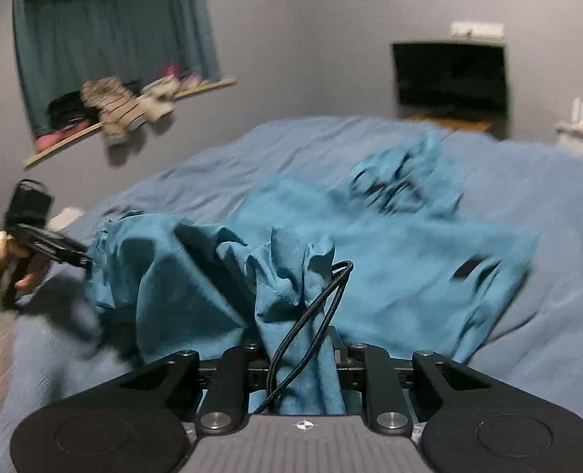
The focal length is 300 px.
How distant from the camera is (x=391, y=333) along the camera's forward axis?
0.963ft

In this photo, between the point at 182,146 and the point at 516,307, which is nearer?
the point at 516,307

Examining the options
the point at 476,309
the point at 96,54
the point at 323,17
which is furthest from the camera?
the point at 323,17

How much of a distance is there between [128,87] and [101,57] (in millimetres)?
345

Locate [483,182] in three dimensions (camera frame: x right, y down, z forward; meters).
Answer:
(0.491, -0.151, 0.660)

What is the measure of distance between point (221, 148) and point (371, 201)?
910mm

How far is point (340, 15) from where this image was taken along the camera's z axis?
81.95 inches

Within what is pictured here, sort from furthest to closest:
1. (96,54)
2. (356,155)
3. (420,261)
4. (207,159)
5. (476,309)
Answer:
(96,54)
(207,159)
(356,155)
(420,261)
(476,309)

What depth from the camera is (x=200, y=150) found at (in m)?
2.252

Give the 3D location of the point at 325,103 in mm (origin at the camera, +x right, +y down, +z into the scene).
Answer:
(312, -1271, 2678)

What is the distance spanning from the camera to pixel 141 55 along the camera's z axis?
5.789ft

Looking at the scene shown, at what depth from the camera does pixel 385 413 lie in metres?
0.057

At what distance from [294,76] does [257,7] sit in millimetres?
829

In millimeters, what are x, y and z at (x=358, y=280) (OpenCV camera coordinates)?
(93, 60, 409)

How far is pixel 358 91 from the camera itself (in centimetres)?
236.9

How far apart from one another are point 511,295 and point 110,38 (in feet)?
8.261

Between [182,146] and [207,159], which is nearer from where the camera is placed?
[207,159]

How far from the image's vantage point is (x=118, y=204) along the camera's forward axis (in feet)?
2.559

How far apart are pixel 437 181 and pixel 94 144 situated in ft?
6.343

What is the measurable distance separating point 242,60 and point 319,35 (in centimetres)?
74.6

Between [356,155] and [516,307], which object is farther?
[356,155]

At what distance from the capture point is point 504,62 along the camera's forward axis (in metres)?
1.271

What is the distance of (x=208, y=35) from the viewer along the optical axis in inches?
77.76
